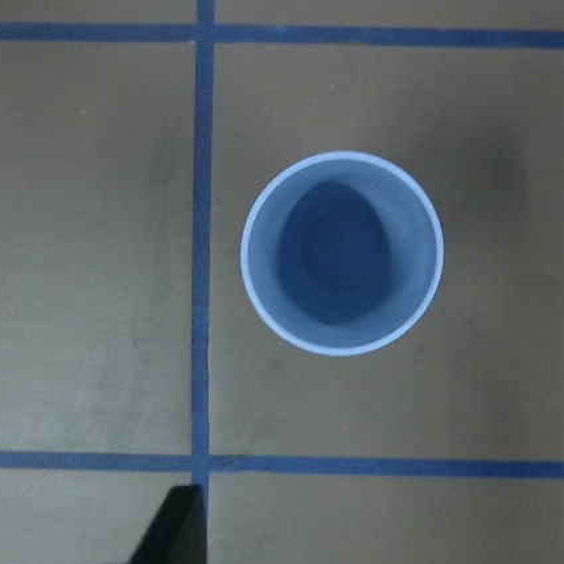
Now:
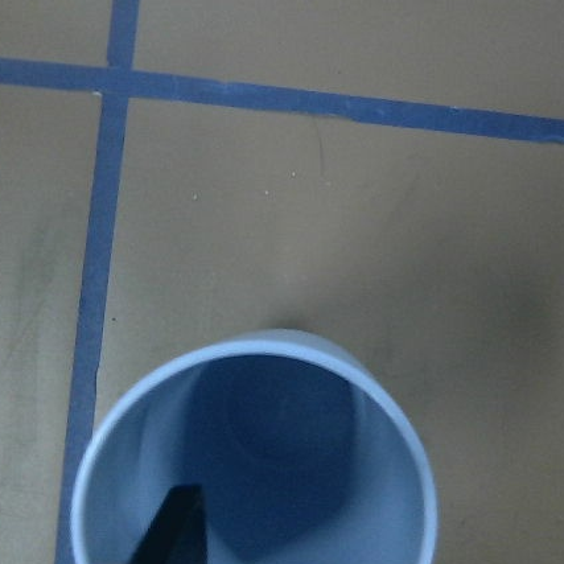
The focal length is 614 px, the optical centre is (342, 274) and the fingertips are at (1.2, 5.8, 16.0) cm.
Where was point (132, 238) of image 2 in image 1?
[225, 143]
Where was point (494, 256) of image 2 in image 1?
[476, 132]
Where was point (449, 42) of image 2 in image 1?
out of view
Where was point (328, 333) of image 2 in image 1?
[365, 196]
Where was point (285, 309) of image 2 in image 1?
[334, 183]
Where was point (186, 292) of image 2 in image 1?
[266, 177]
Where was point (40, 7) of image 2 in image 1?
out of view
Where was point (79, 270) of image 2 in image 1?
[191, 168]
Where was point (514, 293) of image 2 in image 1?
[492, 157]
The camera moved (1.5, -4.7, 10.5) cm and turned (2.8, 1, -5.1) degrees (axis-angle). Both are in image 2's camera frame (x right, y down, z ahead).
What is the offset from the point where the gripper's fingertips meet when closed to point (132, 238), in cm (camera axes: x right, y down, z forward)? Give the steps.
Same point in image 1: (225, 143)
Lens distortion: small
Corrected for the turn = (225, 143) rotated by (-2.8, -1, 5.1) degrees = (226, 163)
Shift in x = 226 - 132 = 94 px
Pixels from centre = 226 - 342 = -116 px
Depth = (focal length * move right - pixels from centre * move ahead) / shift = (614 * 1.5 - (-116) * 10.5) / 94 = (921 - (-1218)) / 94 = 2139 / 94 = 22.8 cm
Right of the camera = (x - centre x) * depth / focal length = (132 - 342) * 22.8 / 614 = -7.8 cm
Down from the camera = (y - centre y) * depth / focal length = (238 - 274) * 22.8 / 614 = -1.3 cm
From the fingertips = (right, down, depth) - fingertips = (-7.8, -1.3, 22.8) - (1.2, 5.8, 16.0) = (-9.0, -7.1, 6.8) cm
Would the fingertips close on that exact spot? no
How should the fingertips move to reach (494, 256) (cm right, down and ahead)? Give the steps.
Same point in image 1: (476, 132)
Lens distortion: small
Corrected for the turn = (476, 132) rotated by (-2.8, -1, 5.1) degrees = (474, 175)
Shift in y = 175 - 256 = -81 px
Pixels from centre = 175 - 274 = -99 px
Depth = (focal length * move down - pixels from centre * move ahead) / shift = (614 * (-4.7) - (-99) * 10.5) / (-81) = (-2885.8 - (-1039.5)) / (-81) = -1846.3 / (-81) = 22.8 cm
Right of the camera = (x - centre x) * depth / focal length = (494 - 342) * 22.8 / 614 = 5.6 cm
Down from the camera = (y - centre y) * depth / focal length = (256 - 274) * 22.8 / 614 = -0.7 cm
From the fingertips = (right, down, depth) - fingertips = (5.6, -0.7, 22.8) - (1.2, 5.8, 16.0) = (4.4, -6.5, 6.8) cm
Would the fingertips close on that exact spot? no
